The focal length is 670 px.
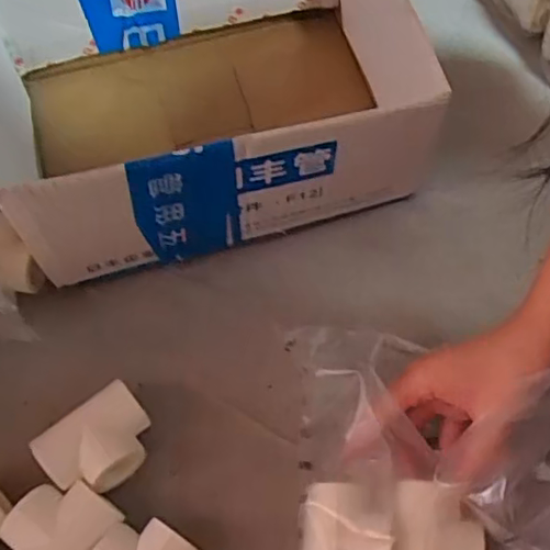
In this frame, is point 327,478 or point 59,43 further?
point 59,43

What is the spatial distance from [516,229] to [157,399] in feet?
0.946

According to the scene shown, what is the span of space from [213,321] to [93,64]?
24.0cm

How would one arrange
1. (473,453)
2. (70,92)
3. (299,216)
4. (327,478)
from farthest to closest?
(70,92) > (299,216) > (327,478) > (473,453)

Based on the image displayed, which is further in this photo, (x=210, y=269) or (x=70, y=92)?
(x=70, y=92)

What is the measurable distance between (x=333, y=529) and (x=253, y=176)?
21.0 cm

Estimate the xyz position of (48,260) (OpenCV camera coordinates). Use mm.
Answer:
(-144, -9, 436)

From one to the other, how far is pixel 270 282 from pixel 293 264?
0.022m

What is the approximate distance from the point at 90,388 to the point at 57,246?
97 millimetres

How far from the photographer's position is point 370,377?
379mm

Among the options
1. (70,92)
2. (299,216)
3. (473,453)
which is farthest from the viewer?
(70,92)

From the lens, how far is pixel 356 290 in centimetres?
48.3

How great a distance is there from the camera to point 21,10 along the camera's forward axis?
0.485m

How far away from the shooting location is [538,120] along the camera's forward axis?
1.752 feet

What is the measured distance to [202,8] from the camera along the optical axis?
53.1 cm

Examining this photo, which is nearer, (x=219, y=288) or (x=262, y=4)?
(x=219, y=288)

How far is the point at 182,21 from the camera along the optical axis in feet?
1.761

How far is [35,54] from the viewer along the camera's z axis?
1.705 ft

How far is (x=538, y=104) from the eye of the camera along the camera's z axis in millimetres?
539

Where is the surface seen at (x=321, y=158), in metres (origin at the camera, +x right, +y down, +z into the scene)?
(0.029, -0.073, 0.415)

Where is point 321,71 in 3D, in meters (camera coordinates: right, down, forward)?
(0.039, -0.173, 0.560)

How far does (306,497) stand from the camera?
1.276 ft

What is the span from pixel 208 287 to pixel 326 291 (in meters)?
0.085
